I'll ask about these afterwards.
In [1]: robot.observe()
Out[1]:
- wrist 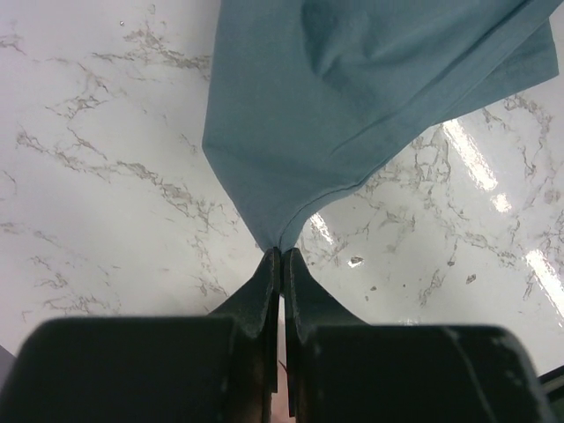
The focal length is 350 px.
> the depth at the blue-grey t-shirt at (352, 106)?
~25.0cm
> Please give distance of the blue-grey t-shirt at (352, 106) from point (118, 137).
~18.6cm
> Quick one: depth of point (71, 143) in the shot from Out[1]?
~28.0cm
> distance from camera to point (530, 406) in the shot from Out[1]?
~2.9cm
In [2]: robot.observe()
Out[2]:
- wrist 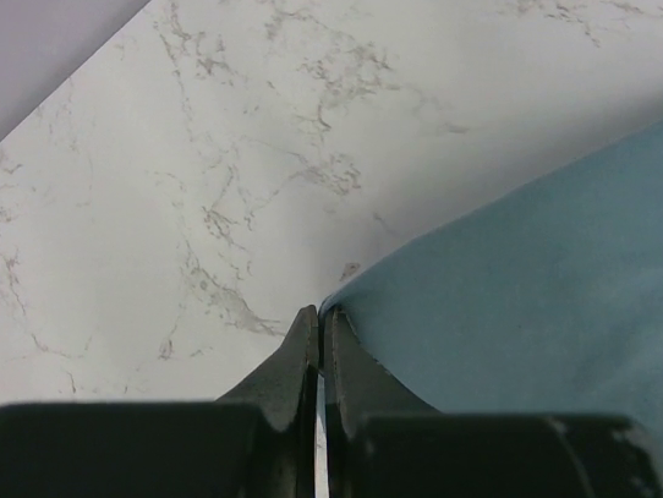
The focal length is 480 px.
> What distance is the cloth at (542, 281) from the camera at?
~20.0cm
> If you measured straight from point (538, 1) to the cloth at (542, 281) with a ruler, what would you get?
~11.2cm
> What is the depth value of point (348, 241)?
~21.8cm
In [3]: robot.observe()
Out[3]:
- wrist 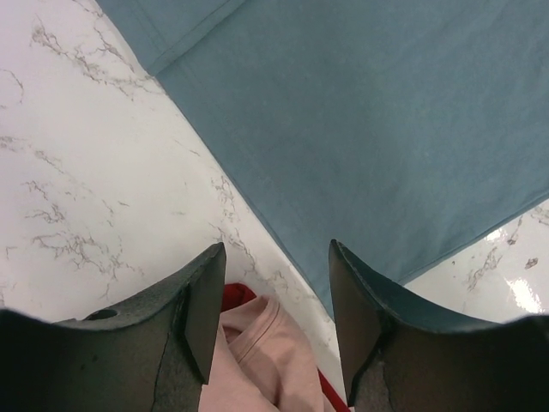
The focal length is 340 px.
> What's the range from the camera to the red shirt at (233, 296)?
~27.0cm
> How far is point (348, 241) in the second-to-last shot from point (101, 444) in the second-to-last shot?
~18.8cm
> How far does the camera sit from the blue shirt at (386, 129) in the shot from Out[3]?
~23.7cm
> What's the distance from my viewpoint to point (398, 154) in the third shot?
~24.1cm
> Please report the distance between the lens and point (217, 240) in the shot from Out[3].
~27.0cm
